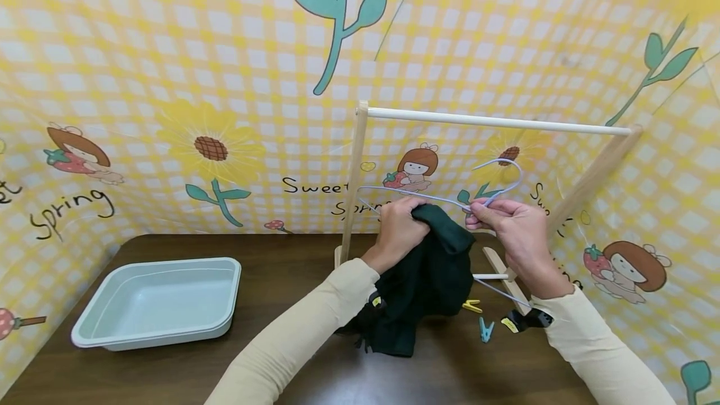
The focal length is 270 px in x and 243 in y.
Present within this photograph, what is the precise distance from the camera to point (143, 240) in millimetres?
702

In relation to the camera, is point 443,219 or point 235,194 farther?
point 235,194

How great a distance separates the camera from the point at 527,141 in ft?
2.047

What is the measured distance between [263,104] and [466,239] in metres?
0.399

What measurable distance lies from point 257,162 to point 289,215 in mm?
181

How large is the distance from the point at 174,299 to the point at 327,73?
531 millimetres

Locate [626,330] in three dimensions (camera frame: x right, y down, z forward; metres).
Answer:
(0.475, 0.264, 0.512)

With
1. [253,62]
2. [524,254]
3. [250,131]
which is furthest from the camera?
[250,131]

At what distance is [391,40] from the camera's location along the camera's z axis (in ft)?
1.316

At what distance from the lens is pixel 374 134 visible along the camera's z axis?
0.518 meters

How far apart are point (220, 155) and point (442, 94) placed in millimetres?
429

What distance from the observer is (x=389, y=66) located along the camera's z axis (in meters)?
0.430

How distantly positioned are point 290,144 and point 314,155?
1.90 inches

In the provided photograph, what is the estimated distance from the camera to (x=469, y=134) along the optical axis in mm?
566

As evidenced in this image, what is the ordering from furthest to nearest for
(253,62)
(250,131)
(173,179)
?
1. (173,179)
2. (250,131)
3. (253,62)

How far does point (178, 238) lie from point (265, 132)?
0.476 metres

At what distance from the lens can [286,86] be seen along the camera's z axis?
415 mm

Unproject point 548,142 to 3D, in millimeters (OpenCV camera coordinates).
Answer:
(407, -154, 632)

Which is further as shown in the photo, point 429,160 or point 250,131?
point 429,160

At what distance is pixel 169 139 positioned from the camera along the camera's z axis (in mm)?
492

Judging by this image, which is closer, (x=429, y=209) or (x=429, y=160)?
(x=429, y=209)

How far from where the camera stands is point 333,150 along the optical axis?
1.705 ft

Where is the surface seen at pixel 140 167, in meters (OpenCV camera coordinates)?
(-0.437, -0.075, 0.519)
